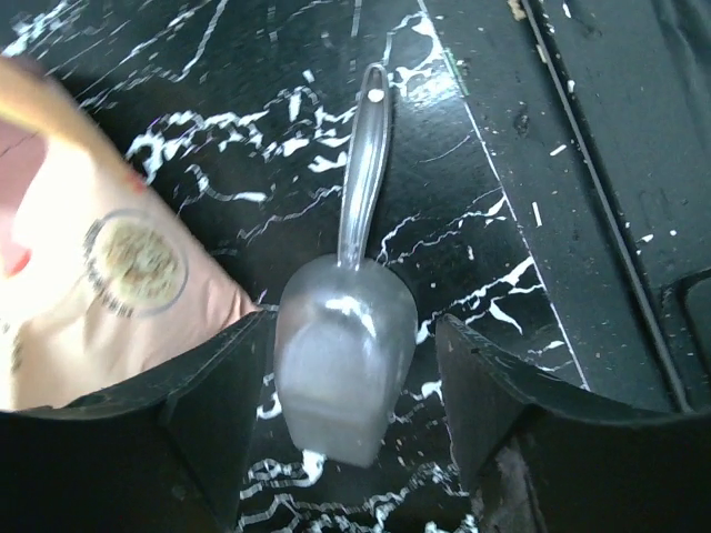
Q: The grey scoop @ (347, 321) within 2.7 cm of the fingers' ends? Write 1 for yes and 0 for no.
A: 0
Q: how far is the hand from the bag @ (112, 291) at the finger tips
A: My estimate: 11.4 cm.
